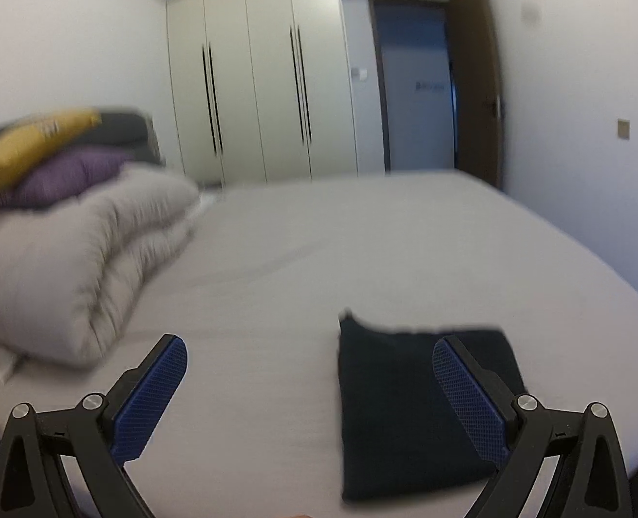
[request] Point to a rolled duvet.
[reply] column 59, row 269
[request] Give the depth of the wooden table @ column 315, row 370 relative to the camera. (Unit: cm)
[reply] no wooden table in view
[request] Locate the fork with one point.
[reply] not in this picture
